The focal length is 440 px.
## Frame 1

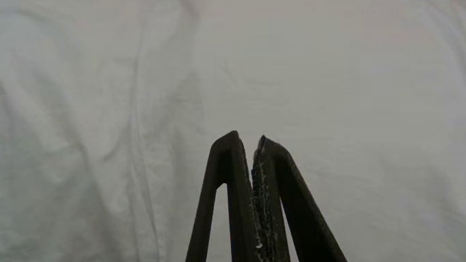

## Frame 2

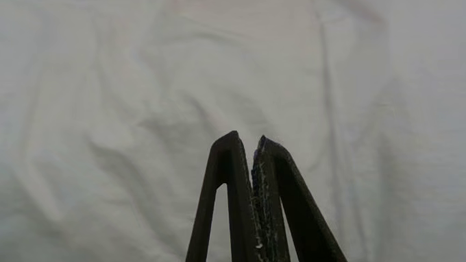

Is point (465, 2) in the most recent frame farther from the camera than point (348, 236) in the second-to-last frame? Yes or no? yes
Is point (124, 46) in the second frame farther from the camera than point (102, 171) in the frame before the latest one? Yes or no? yes
